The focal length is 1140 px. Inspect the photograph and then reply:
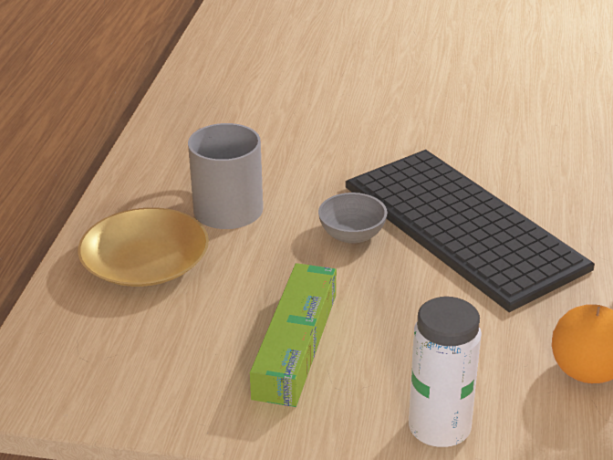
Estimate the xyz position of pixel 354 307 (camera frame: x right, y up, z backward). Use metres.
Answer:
(0.052, -0.084, -1.246)

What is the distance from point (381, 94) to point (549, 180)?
0.996ft

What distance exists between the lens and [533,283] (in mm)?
1250

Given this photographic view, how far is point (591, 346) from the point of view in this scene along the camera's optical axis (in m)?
1.099

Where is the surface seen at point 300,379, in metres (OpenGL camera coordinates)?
(-0.006, -0.146, -1.123)

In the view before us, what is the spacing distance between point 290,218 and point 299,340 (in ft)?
0.889

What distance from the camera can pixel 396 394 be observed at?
1135mm

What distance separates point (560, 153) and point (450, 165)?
0.160 metres

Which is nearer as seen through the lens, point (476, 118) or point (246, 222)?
point (246, 222)

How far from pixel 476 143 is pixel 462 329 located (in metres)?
0.569

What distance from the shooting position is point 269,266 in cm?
130.7

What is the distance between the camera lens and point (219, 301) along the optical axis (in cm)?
125.7

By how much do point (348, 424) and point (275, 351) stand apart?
4.00 inches

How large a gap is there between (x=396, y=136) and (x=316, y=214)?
21.2cm

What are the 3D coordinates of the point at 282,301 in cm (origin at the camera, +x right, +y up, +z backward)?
(-2.5, -7.5, -119.5)

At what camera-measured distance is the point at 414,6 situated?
6.147 feet

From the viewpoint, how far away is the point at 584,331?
1.105 meters

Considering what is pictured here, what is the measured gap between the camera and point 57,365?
1.176 meters

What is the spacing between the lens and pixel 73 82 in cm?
145.1
